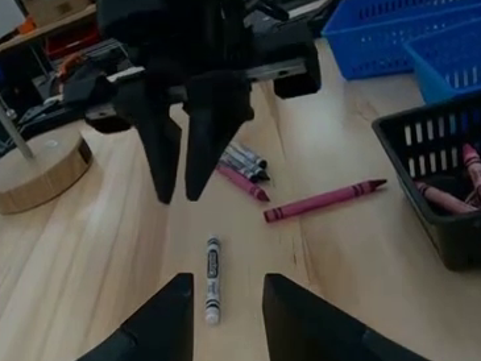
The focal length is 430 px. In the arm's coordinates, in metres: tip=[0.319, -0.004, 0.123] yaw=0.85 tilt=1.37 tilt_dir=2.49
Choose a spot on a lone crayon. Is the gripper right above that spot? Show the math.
Lone crayon: at (211, 282)
Going straight down, the gripper lands: below the picture
Error right in the picture ≈ -0.038 m
Error up in the picture ≈ 0.146 m
Picture right, in the arm's axes = (cos(yaw), sin(yaw)) = (cos(0.85), sin(0.85)) = (0.660, 0.751)
Picture up, in the arm's axes = (-sin(yaw), cos(yaw)) = (-0.751, 0.660)
Move = error right × picture right + error up × picture up = -0.038 × (0.660, 0.751) + 0.146 × (-0.751, 0.660) = (-0.135, 0.068) m
Goal = tip + move = (0.319, -0.004) + (-0.135, 0.068) = (0.184, 0.064) m
Length of the move = √((-0.135)² + 0.068²) = 0.151 m
Lined up (within 0.02 m)? 0.151 ≥ 0.02, so no
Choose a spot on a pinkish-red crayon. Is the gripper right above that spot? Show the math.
Pinkish-red crayon: at (323, 199)
Going straight down, the gripper lands: below the picture
Error right in the picture ≈ 0.054 m
Error up in the picture ≈ 0.196 m
Picture right, in the arm's axes = (cos(yaw), sin(yaw)) = (cos(0.85), sin(0.85)) = (0.660, 0.751)
Picture up, in the arm's axes = (-sin(yaw), cos(yaw)) = (-0.751, 0.660)
Move = error right × picture right + error up × picture up = 0.054 × (0.660, 0.751) + 0.196 × (-0.751, 0.660) = (-0.112, 0.170) m
Goal = tip + move = (0.319, -0.004) + (-0.112, 0.170) = (0.207, 0.166) m
Length of the move = √((-0.112)² + 0.170²) = 0.204 m
Lined up (within 0.02 m)? 0.204 ≥ 0.02, so no
